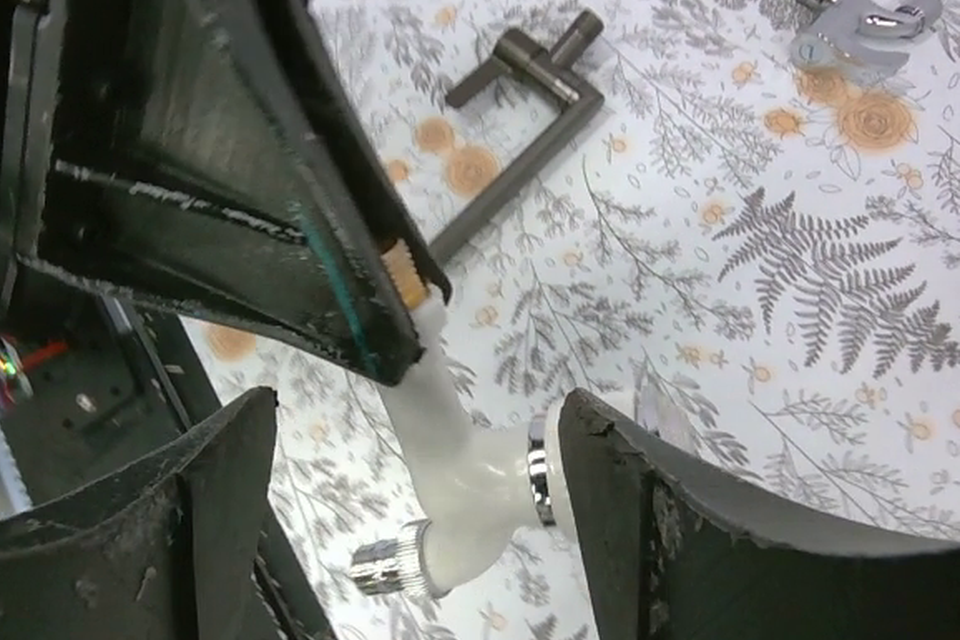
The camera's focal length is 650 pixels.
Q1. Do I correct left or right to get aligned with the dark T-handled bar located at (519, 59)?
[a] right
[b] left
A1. [a]

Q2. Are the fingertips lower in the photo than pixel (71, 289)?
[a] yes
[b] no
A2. [a]

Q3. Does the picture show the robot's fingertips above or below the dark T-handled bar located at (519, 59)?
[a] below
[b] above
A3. [a]

